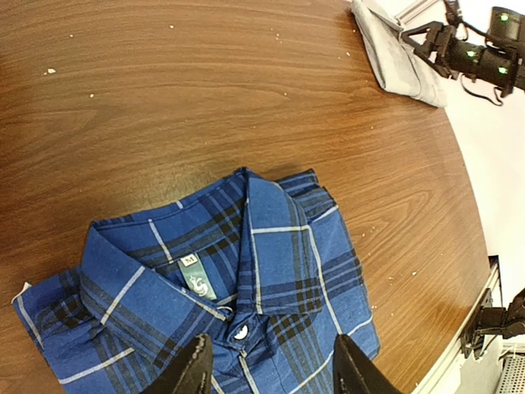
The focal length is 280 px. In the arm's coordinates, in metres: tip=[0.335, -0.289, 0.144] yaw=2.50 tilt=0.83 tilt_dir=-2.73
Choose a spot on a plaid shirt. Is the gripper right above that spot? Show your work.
Plaid shirt: at (110, 320)
Spot straight below the gripper: (206, 316)
Offset right in the image ≈ -0.064 m
Offset up in the image ≈ -0.006 m
Image right, in the arm's axes = (cos(yaw), sin(yaw)) = (cos(2.50), sin(2.50)) = (-0.801, 0.598)
Image up, in the arm's axes = (-sin(yaw), cos(yaw)) = (-0.598, -0.801)
Move = offset right · image right + offset up · image up = -0.064 · (-0.801, 0.598) + (-0.006) · (-0.598, -0.801) = (0.055, -0.033) m
Target = tip + move = (0.335, -0.289) + (0.055, -0.033) = (0.390, -0.322) m
Length of the move = √(0.055² + (-0.033)²) = 0.064 m
Lined up (within 0.02 m)? 0.064 ≥ 0.02, so no
